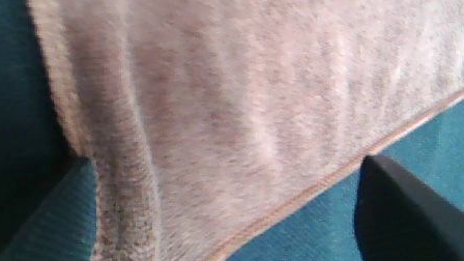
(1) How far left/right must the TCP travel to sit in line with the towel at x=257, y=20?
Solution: Right: 1.1 centimetres
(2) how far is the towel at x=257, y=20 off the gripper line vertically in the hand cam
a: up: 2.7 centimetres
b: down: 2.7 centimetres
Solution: a
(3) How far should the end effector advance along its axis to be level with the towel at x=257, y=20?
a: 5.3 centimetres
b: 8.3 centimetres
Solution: a
